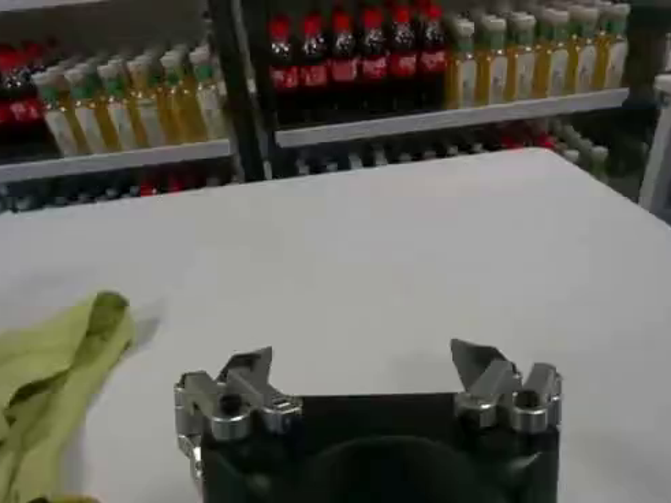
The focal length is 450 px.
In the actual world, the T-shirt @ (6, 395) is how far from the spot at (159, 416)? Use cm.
Around 12.3 centimetres.
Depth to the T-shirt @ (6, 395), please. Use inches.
Around 13.1 inches.
